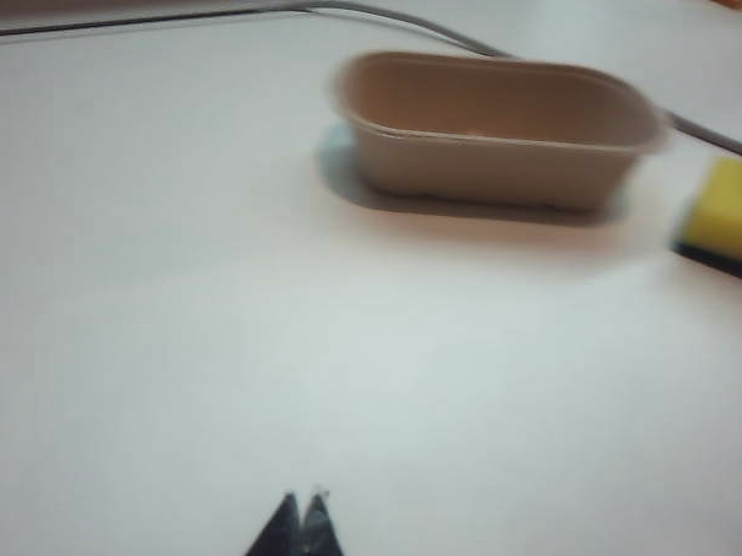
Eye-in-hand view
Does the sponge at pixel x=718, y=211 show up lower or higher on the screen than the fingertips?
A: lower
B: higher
B
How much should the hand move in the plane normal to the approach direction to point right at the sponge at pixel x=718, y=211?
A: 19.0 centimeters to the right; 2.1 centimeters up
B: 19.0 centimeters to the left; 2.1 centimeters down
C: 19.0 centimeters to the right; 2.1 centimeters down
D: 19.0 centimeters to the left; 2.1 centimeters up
C
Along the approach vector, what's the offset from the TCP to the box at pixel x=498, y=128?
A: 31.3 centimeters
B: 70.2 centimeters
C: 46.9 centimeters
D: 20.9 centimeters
A
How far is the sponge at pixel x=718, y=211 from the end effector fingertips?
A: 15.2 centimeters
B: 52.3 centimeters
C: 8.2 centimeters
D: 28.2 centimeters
D
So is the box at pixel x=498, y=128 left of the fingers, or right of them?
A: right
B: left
A
